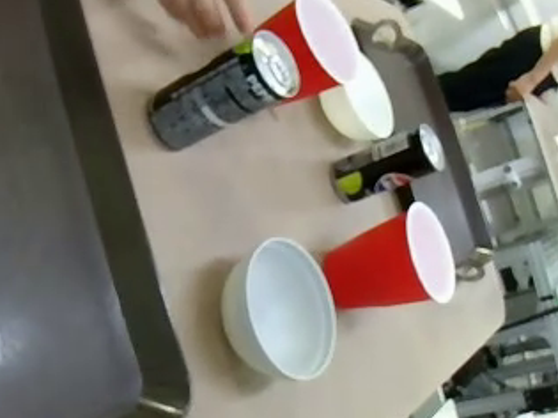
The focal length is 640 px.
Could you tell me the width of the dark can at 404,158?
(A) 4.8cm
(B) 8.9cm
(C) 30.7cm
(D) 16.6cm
(A)
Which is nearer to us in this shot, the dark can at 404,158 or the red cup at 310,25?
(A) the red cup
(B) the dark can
(A)
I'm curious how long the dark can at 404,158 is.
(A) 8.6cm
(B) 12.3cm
(B)
